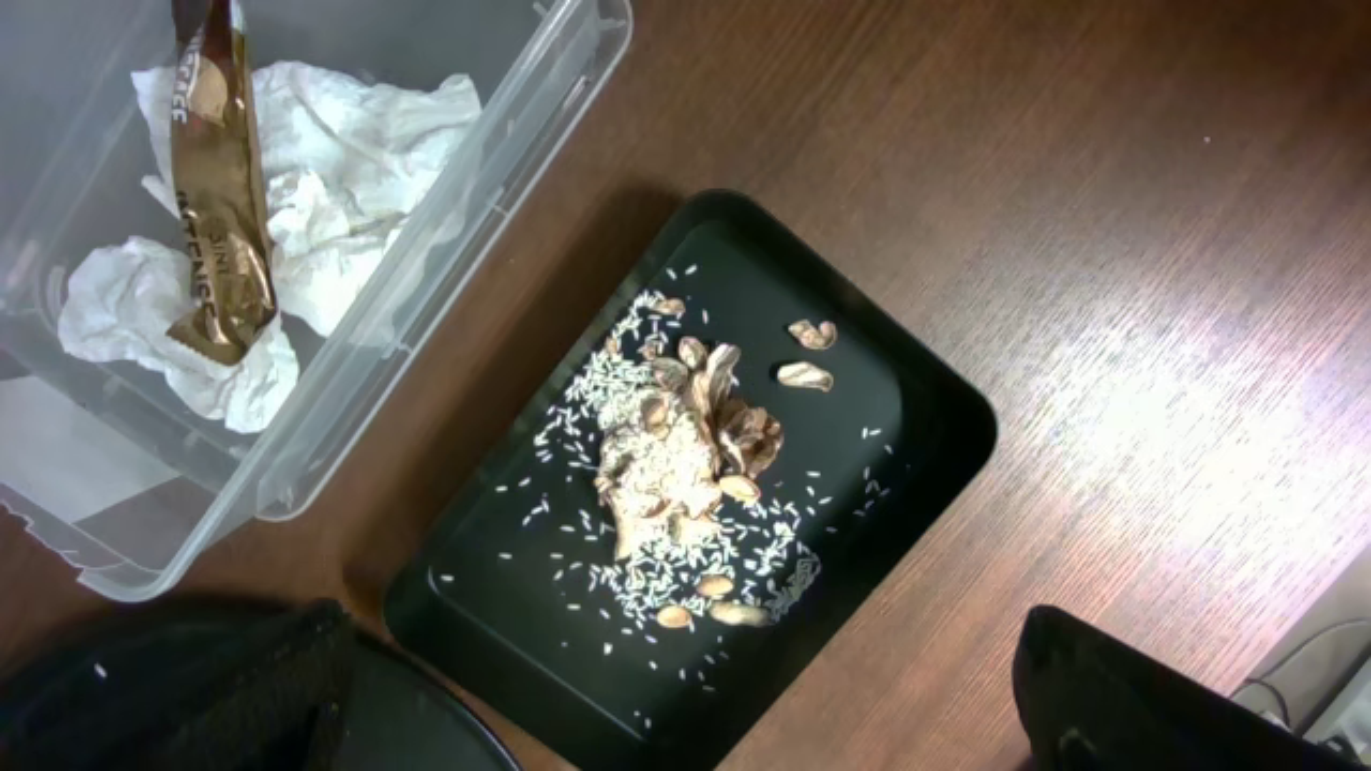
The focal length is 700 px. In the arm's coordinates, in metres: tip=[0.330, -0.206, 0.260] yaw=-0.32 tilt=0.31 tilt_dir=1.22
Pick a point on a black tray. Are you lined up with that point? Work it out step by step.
Black tray: at (478, 613)
Where the gripper would land: (677, 389)
Gap right in the image ≈ -0.107 m
Gap up in the image ≈ -0.125 m
Image right, in the arm's axes = (cos(yaw), sin(yaw)) = (cos(-0.32), sin(-0.32)) = (0.949, -0.315)
Image up, in the arm's axes = (-sin(yaw), cos(yaw)) = (0.315, 0.949)
Move = gap right × image right + gap up × image up = -0.107 × (0.949, -0.315) + (-0.125) × (0.315, 0.949) = (-0.141, -0.085) m
Target = tip + move = (0.330, -0.206) + (-0.141, -0.085) = (0.189, -0.291) m
Distance to move = √((-0.141)² + (-0.085)²) = 0.165 m
Lined up (within 0.02 m)? 0.165 ≥ 0.02, so no
